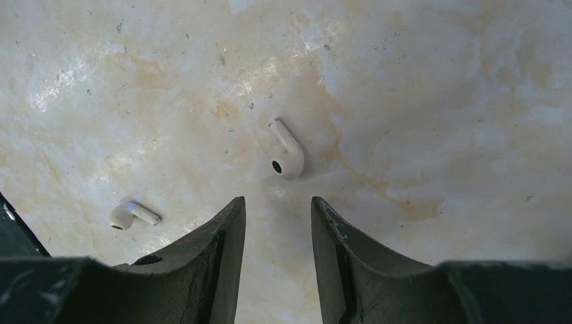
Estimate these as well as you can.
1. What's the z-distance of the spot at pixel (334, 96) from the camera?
Around 140 mm.
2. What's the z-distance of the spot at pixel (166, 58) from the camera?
Around 155 mm.
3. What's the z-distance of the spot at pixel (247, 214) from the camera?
Around 176 mm.
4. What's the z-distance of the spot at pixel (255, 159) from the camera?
Around 162 mm.
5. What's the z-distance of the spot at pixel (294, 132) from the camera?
Around 151 mm.
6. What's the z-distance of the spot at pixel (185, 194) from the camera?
Around 182 mm.
